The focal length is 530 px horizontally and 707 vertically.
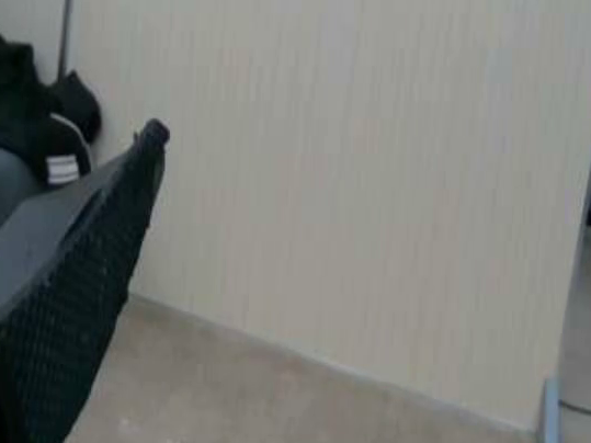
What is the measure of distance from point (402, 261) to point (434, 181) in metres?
0.158

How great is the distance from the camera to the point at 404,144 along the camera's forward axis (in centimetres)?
120.0

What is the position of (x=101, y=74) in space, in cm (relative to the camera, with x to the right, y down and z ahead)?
(-47.3, -27.4, 136.0)

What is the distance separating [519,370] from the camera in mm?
1194

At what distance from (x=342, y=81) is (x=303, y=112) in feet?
0.352

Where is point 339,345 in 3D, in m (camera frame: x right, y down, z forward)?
(0.108, 0.222, 1.298)

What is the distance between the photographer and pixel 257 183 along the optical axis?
4.261ft

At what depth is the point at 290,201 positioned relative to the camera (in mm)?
1284

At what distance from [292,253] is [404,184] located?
0.965 feet

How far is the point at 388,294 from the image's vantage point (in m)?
1.251

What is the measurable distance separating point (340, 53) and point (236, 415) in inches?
24.39

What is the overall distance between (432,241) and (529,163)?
252 mm

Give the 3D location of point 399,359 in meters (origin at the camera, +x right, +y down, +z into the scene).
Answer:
(0.247, 0.242, 1.263)

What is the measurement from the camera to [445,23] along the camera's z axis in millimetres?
1141

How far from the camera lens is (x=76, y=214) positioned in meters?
0.095

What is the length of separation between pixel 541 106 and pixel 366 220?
43.5 centimetres

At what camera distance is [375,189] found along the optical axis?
1229 millimetres

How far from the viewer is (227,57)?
1.275 metres
